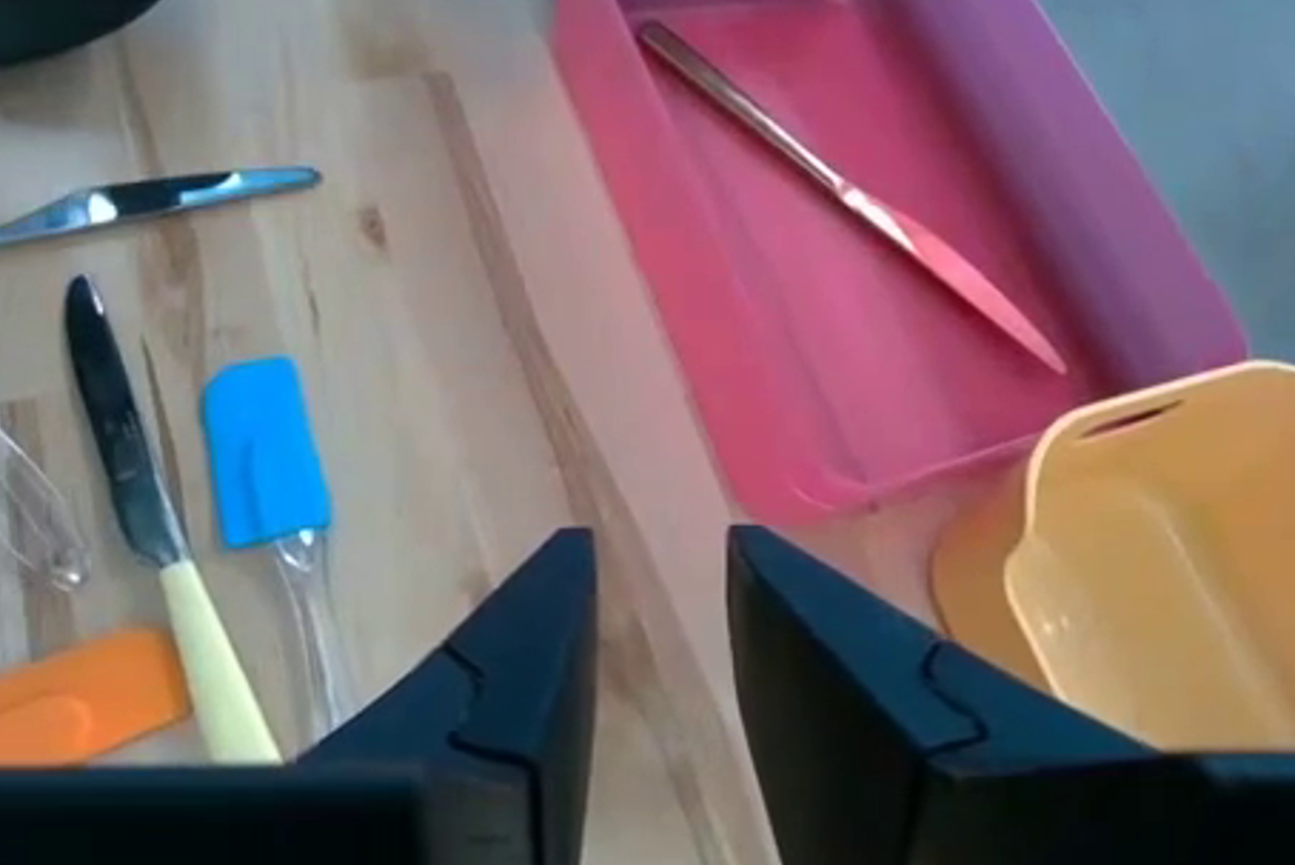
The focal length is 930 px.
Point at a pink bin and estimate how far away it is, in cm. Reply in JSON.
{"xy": [857, 9], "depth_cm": 44.2}
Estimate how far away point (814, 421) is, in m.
0.347
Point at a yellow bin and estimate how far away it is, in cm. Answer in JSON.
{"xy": [1205, 569], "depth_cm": 35.1}
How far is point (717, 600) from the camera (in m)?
0.310
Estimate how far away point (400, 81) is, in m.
0.367
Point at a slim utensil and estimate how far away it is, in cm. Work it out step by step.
Position in the image: (925, 249)
Endpoints: (644, 26), (1060, 355)
Size in pixels = √((1060 − 644)² + (355 − 26)²) = 530 px
Physical size ≈ 22.2 cm
Distance = focal length × physical size ÷ size in pixels = 930 × 22.2 ÷ 530 = 39.0 cm
